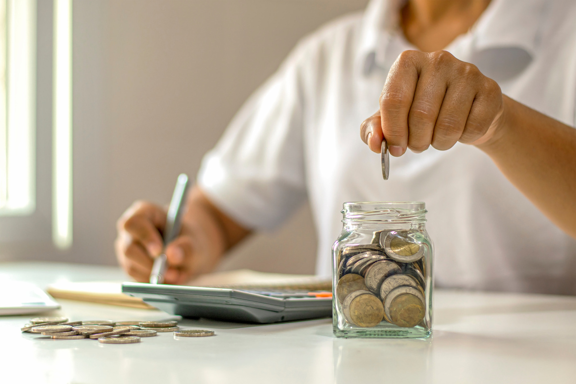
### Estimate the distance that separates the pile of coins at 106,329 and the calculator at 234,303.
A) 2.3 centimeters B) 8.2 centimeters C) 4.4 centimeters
B)

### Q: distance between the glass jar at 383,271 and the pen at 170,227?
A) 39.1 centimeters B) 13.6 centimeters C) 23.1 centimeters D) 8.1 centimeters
A)

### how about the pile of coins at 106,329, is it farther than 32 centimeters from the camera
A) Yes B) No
A)

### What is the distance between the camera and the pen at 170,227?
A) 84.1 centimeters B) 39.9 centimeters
A)

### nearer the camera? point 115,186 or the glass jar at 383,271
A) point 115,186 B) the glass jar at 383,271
B)

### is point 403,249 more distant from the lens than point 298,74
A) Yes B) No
B)

